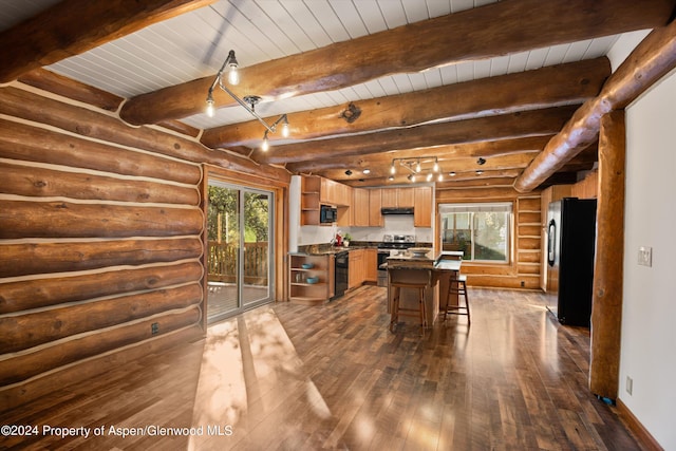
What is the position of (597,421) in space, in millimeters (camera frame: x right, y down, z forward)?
(1953, 1479, 2498)

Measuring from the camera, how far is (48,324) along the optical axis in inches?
112

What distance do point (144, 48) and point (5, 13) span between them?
0.78 meters

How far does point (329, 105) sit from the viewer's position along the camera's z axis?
3.63 meters

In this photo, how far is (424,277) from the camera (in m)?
4.93

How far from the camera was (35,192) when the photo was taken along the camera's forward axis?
280cm

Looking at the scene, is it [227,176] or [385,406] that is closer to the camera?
[385,406]

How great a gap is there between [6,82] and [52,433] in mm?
2624

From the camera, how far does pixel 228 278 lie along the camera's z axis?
5.60 meters

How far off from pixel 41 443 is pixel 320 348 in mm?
2498

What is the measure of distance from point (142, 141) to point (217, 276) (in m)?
2.66

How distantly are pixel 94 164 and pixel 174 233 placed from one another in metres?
1.14

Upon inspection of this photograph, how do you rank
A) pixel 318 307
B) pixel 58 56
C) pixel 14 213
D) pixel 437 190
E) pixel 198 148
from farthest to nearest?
1. pixel 437 190
2. pixel 318 307
3. pixel 198 148
4. pixel 14 213
5. pixel 58 56

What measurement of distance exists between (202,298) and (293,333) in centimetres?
131

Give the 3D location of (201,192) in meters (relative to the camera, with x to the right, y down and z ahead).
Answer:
(-1.85, -0.44, 4.48)

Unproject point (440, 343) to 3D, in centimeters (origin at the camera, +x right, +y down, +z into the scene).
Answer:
(129, 149, 417)

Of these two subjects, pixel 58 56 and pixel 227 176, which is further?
pixel 227 176

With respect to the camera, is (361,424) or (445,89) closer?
(361,424)

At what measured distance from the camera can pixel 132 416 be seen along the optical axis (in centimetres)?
254

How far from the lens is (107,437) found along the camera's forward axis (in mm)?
2283

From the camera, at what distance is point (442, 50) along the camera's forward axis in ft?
6.99

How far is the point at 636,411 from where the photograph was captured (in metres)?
2.41

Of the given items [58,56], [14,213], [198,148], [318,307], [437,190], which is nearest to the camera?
[58,56]
